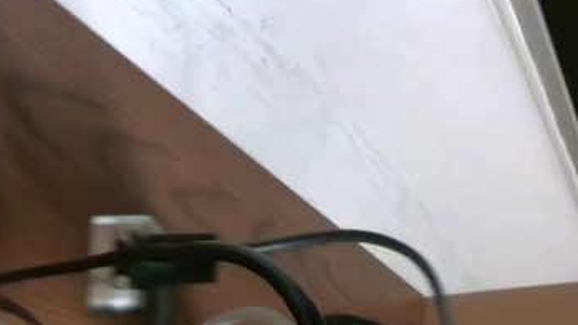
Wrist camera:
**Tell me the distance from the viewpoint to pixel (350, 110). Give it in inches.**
approx. 24 inches

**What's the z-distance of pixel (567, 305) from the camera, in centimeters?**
approx. 92 centimeters

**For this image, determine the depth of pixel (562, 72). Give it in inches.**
approx. 23 inches

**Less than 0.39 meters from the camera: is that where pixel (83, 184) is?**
no

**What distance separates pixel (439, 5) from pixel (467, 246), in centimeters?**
approx. 51 centimeters

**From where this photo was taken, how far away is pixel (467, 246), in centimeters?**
approx. 86 centimeters

